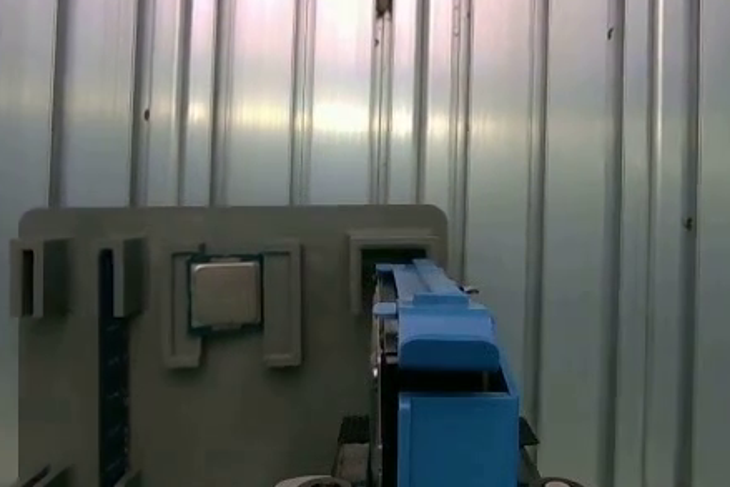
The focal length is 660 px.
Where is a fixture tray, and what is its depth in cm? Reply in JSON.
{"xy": [77, 452], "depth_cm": 31.3}
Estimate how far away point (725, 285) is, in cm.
33.9
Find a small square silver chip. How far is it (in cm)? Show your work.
Location: (226, 293)
Edge pixels: (190, 294), (260, 294)
Size in pixels = 260 - 190 = 70 px
Physical size ≈ 3.2 cm
Depth = focal length × physical size / size in pixels = 660 × 3.2 / 70 = 30.2 cm
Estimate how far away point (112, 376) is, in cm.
30.4
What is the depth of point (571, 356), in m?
0.335
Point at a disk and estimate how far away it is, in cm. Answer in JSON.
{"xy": [441, 403], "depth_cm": 11.3}
